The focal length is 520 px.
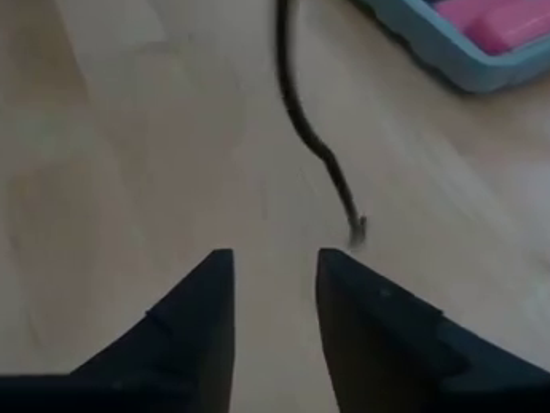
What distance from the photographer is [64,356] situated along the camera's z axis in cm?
15.5

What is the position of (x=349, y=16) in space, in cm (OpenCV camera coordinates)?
(3.7, -9.4, 25.8)

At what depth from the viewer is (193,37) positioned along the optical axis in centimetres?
23.9

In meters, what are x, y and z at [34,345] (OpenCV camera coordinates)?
(-0.074, 0.043, 0.156)

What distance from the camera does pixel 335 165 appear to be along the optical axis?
203 millimetres

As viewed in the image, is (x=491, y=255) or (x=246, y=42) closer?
(x=491, y=255)

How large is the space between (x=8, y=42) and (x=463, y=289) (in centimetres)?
21.6

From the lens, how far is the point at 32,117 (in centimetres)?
20.3

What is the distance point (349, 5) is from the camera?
26.3 centimetres

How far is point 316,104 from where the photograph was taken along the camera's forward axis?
22.3 centimetres

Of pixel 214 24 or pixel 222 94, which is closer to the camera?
pixel 222 94

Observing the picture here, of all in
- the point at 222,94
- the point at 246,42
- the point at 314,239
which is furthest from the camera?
the point at 246,42

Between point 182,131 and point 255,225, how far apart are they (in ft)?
0.171

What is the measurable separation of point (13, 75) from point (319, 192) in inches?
5.55

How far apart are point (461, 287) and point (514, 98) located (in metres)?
0.102

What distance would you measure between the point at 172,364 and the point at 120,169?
14.5cm

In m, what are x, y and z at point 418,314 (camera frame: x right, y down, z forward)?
(0.020, 0.016, 0.078)

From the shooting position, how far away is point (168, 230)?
0.182 meters

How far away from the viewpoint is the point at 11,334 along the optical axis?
0.156m

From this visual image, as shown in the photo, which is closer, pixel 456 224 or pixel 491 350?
pixel 491 350

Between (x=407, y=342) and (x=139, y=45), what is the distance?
203 mm

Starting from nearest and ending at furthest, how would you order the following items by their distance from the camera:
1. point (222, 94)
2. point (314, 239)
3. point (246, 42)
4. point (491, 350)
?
point (491, 350) → point (314, 239) → point (222, 94) → point (246, 42)

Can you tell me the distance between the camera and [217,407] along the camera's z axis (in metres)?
0.068
